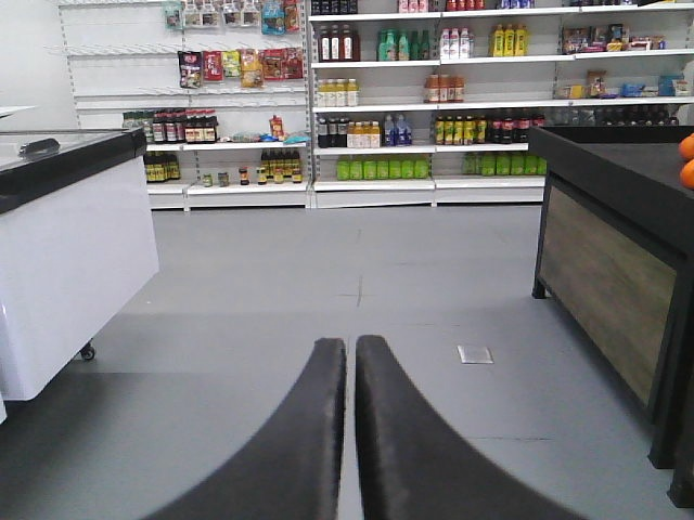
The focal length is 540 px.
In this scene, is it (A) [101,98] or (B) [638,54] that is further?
(A) [101,98]

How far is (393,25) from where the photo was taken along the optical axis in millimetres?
3865

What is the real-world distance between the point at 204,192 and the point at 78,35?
1.508 m

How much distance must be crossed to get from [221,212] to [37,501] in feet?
8.876

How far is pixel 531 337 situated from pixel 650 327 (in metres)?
0.659

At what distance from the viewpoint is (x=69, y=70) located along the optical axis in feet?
13.447

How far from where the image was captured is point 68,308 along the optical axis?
1368mm

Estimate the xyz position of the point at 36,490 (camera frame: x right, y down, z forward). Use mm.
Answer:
(-788, 638, 1390)

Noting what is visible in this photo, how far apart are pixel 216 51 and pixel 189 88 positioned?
341mm

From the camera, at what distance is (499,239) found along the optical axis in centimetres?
318.0

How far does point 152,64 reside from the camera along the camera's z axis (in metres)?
4.061

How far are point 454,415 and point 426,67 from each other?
296.3 centimetres

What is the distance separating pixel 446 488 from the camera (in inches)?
2.54

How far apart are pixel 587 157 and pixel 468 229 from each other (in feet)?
5.870

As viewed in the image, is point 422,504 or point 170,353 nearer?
point 422,504

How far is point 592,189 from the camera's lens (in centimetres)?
159.3

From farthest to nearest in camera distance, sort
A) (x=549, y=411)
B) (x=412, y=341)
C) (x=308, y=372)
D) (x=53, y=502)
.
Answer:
1. (x=412, y=341)
2. (x=549, y=411)
3. (x=53, y=502)
4. (x=308, y=372)

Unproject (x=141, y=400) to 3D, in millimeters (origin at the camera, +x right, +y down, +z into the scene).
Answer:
(-652, 511, 1749)

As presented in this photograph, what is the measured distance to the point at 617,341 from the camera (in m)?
1.618

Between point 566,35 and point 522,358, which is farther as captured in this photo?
point 566,35

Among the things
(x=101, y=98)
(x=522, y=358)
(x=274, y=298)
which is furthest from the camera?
(x=101, y=98)

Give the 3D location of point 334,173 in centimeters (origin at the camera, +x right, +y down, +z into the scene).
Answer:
(-7.0, -53.9, 417.8)

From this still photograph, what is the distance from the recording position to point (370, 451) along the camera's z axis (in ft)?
0.289
